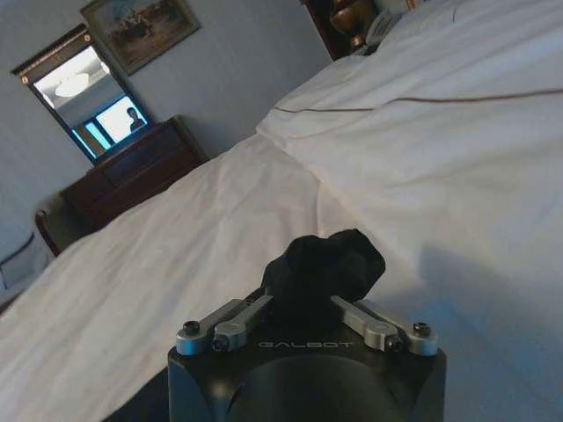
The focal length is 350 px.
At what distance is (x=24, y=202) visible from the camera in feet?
10.780

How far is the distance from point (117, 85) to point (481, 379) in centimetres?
352.2

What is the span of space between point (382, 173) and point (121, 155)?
2860 mm

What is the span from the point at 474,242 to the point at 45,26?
3732 millimetres

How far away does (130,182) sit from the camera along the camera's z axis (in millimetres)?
2926

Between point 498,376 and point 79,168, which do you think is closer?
point 498,376

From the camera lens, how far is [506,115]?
276mm

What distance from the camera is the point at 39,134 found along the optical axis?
10.253ft

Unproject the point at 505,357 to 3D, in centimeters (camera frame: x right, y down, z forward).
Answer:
(14.0, 8.9, 21.0)

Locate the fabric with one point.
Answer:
[325, 265]

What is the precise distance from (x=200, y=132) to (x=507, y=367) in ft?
11.194

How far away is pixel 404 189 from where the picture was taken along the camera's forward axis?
35.1 cm

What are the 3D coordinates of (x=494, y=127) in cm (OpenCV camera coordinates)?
(17.7, -7.1, 27.9)

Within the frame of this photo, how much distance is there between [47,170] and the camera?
323.3 centimetres

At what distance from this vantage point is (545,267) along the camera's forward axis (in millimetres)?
193

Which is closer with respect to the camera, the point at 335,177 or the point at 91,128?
the point at 335,177

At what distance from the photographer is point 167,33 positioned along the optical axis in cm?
306.4

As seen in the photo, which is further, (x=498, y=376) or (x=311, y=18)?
(x=311, y=18)
